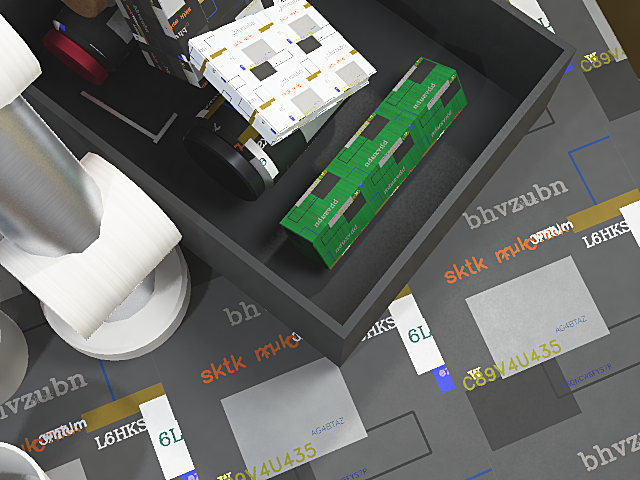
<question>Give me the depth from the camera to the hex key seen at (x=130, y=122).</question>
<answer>91.4 cm</answer>
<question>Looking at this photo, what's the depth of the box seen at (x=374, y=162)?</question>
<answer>85.2 cm</answer>
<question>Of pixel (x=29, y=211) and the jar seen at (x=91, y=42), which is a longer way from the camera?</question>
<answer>The jar seen at (x=91, y=42)</answer>
